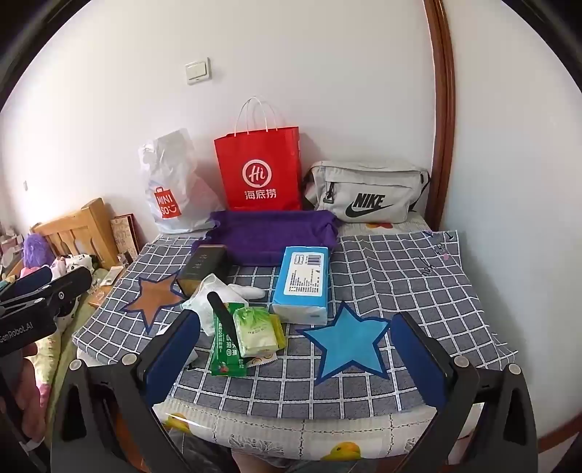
Give me the depth of the point at (147,223). In centimeters, please. Format: JSON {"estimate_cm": 86.6}
What is the distance between the point at (215,167) and the point at (147,223), measured point to point? In centimeters, please. Format: JSON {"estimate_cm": 46.0}
How far from the camera would you say the point at (459,120) is? In centimeters, please. Format: JSON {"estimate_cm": 48.3}
Range to the point at (296,388)? In centimeters, please. Format: JSON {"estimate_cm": 28.3}
Is the point at (215,167) nearer to the point the photo was taken from than the point at (317,349)? Format: JSON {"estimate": false}
Which sits further from the lens, the point at (120,353) or the point at (319,124)? Format: JSON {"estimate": "point at (319,124)"}
